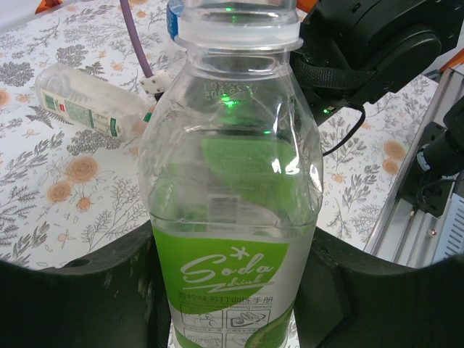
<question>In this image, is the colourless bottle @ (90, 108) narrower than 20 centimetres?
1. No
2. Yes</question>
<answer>2.</answer>
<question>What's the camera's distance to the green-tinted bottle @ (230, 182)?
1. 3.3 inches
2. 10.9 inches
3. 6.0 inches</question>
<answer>1.</answer>
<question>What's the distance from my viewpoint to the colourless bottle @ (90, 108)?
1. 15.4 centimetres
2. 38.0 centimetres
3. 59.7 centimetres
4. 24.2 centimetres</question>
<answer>2.</answer>
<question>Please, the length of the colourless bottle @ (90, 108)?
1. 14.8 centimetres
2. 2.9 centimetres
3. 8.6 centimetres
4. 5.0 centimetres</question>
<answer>1.</answer>
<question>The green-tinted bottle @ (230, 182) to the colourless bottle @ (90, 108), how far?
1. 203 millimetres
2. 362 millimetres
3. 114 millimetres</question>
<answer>2.</answer>
